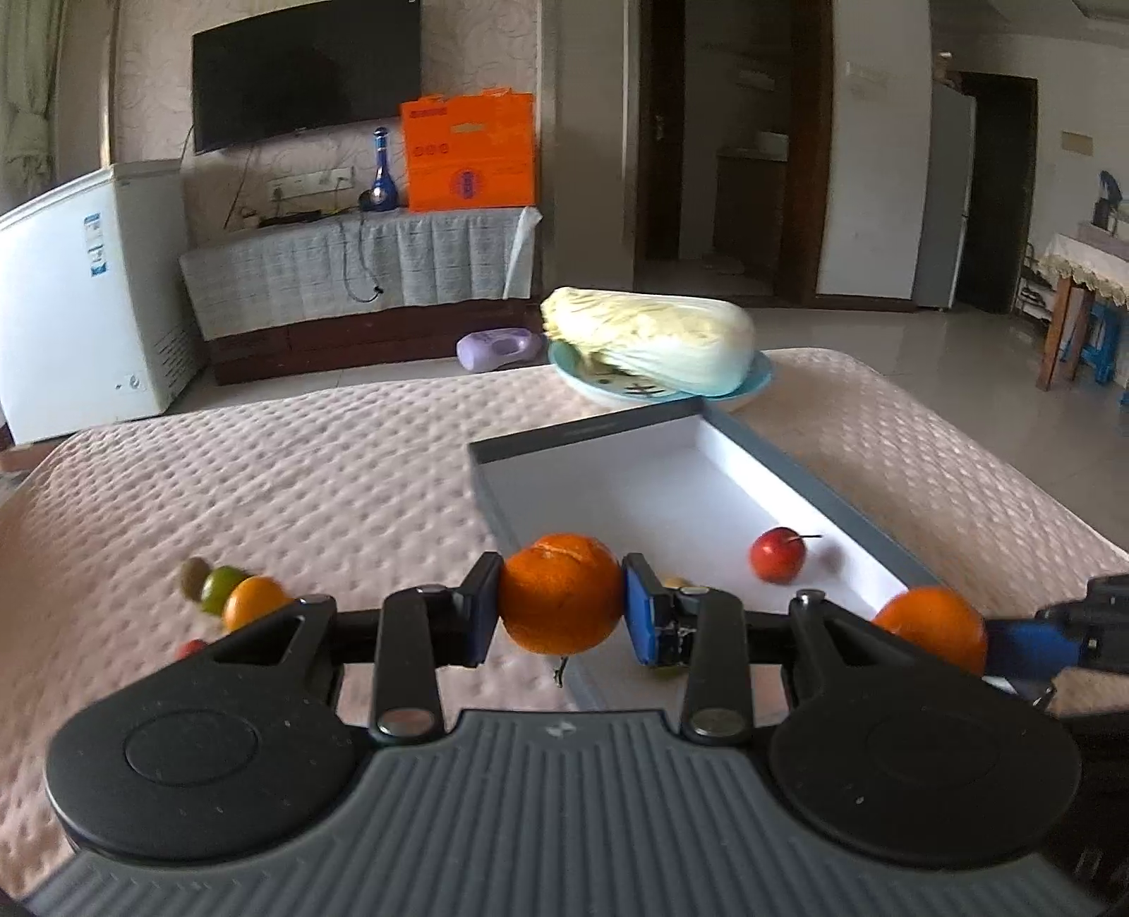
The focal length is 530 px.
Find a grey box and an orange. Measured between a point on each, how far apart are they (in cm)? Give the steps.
Grey box: pixel (811, 480), depth: about 28.2 cm
Orange: pixel (559, 594), depth: about 13.2 cm
Offset across the image: about 14.6 cm
Depth offset = 28.2 - 13.2 = 15.0 cm
Distance = sqrt(offset across the image^2 + depth offset^2) = sqrt(14.6^2 + 15.0^2) = 20.9 cm
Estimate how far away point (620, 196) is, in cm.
197.4
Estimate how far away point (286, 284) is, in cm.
150.0
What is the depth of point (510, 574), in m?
0.139
